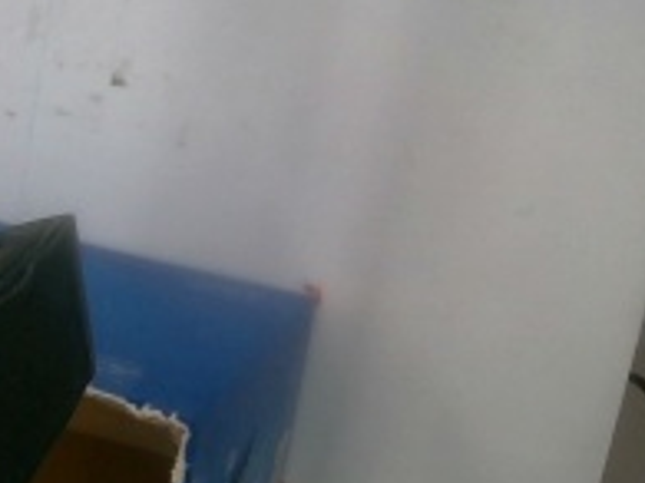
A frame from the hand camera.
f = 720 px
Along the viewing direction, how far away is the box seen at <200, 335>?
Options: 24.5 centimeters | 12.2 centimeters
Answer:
24.5 centimeters
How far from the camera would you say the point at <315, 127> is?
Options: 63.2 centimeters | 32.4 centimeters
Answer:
32.4 centimeters
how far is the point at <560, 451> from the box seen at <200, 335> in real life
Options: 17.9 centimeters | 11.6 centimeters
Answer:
17.9 centimeters
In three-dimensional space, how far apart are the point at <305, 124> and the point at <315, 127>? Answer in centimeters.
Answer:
0.5 centimeters.
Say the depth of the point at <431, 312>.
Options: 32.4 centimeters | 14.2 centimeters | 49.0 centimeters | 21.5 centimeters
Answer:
32.4 centimeters
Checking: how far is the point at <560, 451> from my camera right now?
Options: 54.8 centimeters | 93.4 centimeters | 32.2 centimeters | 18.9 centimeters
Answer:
32.2 centimeters
